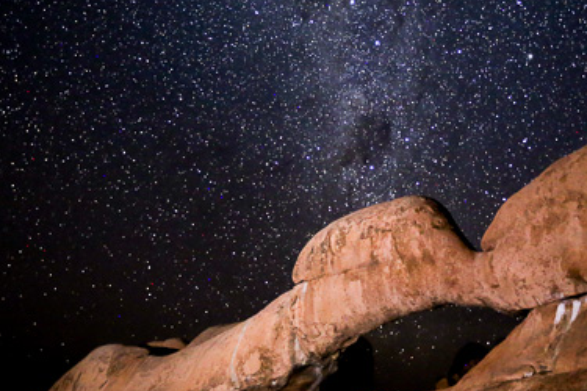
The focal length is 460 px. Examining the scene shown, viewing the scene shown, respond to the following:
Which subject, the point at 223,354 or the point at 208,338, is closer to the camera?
the point at 223,354

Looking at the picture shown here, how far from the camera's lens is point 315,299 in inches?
210

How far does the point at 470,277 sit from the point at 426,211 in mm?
803

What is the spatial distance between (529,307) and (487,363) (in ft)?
2.35

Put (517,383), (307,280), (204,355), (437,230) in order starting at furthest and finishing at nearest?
(204,355)
(307,280)
(437,230)
(517,383)

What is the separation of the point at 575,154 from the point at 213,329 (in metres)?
6.28

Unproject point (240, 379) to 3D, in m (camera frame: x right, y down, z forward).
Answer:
(-0.62, 2.24, 5.93)

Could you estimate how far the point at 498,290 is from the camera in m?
3.93

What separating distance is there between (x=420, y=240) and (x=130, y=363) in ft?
17.7

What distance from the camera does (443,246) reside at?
435 centimetres

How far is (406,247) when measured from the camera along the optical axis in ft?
15.0

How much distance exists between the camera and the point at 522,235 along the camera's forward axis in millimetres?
3724

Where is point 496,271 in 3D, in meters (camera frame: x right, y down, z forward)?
(1.76, 0.65, 3.88)

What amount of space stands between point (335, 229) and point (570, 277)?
2480 millimetres

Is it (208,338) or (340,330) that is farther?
(208,338)

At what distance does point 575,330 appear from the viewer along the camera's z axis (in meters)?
3.35

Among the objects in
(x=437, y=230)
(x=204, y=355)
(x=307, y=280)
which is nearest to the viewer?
(x=437, y=230)

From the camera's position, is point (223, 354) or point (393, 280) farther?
point (223, 354)

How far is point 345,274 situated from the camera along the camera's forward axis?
5097 millimetres

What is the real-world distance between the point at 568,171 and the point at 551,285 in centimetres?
92

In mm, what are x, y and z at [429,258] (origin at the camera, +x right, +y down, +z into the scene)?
(1333, 613, 4430)

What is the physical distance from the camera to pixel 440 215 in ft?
15.1

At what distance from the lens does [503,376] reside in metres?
3.69
